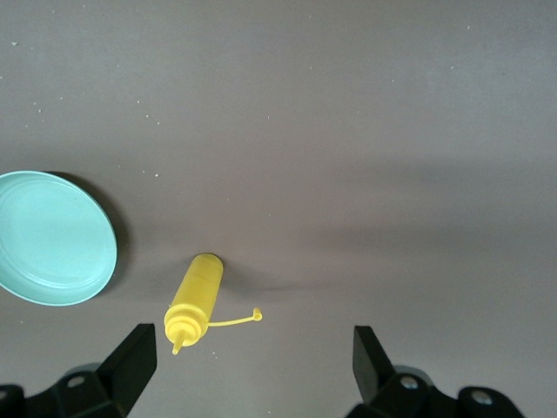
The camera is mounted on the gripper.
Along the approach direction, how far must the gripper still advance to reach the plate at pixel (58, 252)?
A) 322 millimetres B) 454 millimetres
A)
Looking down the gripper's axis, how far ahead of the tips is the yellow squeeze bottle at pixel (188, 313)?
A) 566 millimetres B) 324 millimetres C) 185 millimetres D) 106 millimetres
C)
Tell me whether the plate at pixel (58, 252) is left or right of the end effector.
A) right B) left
B)
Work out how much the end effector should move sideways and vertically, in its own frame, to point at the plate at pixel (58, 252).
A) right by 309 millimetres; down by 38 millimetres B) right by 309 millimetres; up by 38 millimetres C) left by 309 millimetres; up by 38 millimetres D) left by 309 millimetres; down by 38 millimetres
D)
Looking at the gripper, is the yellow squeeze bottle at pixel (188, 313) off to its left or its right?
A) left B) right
A)
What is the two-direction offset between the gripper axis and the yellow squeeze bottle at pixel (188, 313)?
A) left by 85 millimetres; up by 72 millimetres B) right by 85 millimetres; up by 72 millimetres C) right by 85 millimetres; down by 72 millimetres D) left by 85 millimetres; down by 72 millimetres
D)
